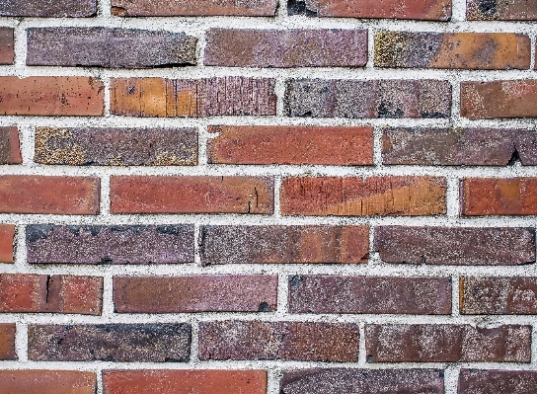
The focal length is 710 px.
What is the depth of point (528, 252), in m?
0.95
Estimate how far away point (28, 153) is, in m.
0.95
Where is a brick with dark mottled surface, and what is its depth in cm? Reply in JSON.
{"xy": [279, 341], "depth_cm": 95.6}
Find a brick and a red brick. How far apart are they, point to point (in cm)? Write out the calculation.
Brick: at (283, 245), depth ≈ 95.0 cm
Red brick: at (362, 197), depth ≈ 94.9 cm
Gap in the image plane ≈ 12.3 cm
Depth gap = 95.0 - 94.9 = 0.1 cm
Straight-line distance = √(gap in the image plane² + depth gap²) = √(12.3² + 0.1²) = 12.3 cm
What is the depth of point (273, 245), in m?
0.95
